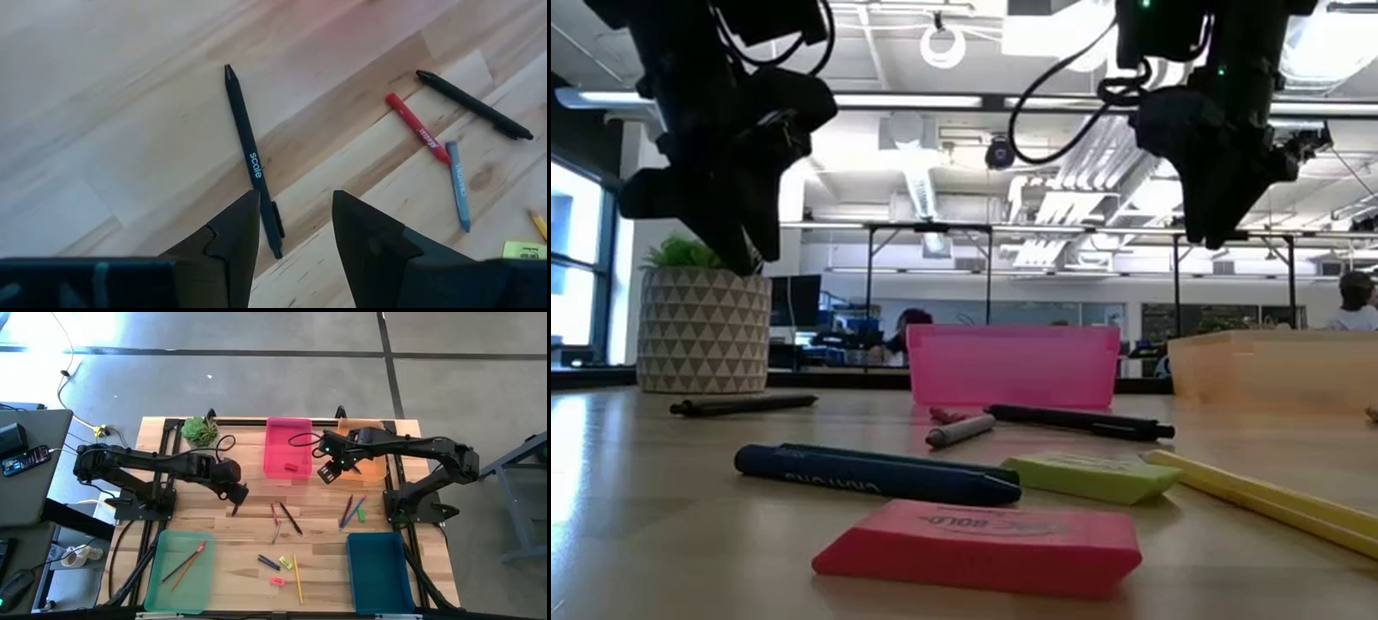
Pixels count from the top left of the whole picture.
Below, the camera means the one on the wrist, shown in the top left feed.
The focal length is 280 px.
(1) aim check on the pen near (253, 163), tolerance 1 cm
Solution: No
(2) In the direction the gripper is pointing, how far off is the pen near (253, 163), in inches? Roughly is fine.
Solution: The pen near (253, 163) is 3 in ahead.
